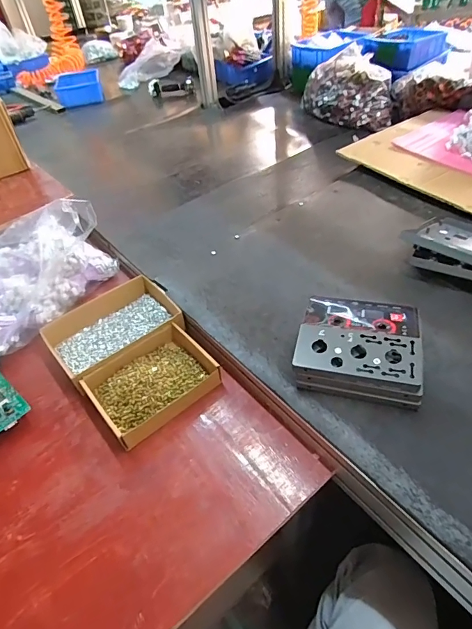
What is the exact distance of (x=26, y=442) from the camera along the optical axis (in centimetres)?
58.4

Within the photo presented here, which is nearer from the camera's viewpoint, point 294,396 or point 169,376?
point 294,396

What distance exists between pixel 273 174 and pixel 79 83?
1.15 m

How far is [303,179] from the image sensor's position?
0.98 metres

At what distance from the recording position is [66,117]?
5.154 feet

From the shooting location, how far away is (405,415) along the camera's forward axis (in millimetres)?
497

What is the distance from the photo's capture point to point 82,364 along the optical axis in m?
0.66

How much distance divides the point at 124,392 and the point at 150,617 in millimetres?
276

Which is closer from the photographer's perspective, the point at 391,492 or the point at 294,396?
the point at 391,492

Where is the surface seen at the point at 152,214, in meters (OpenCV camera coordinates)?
(-0.200, -0.238, 0.946)

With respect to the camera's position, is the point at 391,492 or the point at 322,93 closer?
the point at 391,492

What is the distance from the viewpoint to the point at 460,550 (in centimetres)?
39.2

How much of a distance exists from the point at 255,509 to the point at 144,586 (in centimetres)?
14.8

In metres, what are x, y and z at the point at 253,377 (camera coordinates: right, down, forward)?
(0.025, 0.092, 0.577)

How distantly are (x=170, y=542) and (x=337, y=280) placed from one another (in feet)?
1.55

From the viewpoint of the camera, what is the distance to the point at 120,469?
0.54 meters

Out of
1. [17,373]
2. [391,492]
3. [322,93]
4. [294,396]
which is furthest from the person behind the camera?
[322,93]

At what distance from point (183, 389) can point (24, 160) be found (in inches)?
32.88

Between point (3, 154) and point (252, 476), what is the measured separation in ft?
3.25

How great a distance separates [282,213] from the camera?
2.775ft

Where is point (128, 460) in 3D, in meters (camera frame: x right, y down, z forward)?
(-0.149, 0.202, 0.548)

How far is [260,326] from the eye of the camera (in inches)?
24.89

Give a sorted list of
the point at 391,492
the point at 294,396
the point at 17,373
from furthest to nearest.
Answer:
1. the point at 17,373
2. the point at 294,396
3. the point at 391,492
